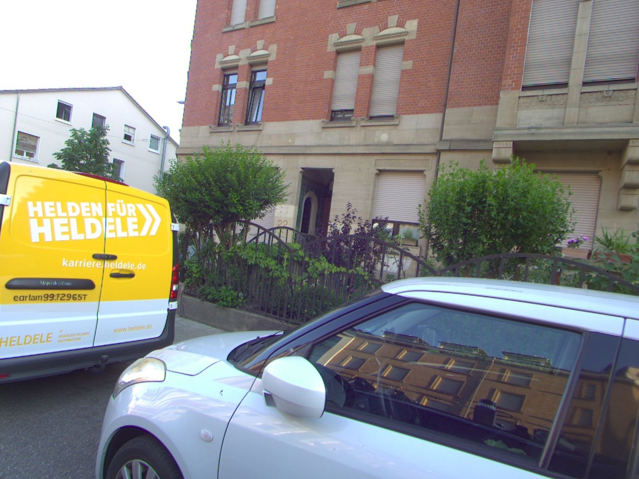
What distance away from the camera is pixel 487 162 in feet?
14.6

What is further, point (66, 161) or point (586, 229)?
point (66, 161)

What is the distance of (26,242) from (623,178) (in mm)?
10331

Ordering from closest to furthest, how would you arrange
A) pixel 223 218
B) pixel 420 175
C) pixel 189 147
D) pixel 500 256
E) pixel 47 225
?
pixel 47 225, pixel 500 256, pixel 223 218, pixel 420 175, pixel 189 147

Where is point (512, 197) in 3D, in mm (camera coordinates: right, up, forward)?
(2084, 437, 4329)

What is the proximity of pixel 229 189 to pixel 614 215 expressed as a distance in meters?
8.09

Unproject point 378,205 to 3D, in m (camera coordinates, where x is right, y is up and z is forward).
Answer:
(1.73, 0.95, 11.70)

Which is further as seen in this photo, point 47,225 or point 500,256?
point 500,256

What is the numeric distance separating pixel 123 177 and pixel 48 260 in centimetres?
3393

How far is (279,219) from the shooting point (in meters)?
13.1

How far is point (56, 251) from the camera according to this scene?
2.92 metres

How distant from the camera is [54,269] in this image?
9.51 ft

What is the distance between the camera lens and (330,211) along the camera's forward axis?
14.6 metres

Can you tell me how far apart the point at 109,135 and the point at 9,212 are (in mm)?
33477

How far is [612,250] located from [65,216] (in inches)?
358

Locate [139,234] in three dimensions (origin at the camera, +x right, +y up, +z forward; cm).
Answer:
(-166, 4, 358)

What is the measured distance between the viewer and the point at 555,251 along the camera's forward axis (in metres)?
4.48

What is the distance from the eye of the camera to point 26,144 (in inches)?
1053

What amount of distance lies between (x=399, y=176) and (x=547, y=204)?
7110 mm

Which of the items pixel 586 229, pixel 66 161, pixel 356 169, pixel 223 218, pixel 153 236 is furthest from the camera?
pixel 66 161

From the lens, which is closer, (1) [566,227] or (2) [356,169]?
(1) [566,227]

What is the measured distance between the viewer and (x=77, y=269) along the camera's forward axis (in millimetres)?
3044

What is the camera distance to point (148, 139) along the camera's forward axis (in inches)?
1367
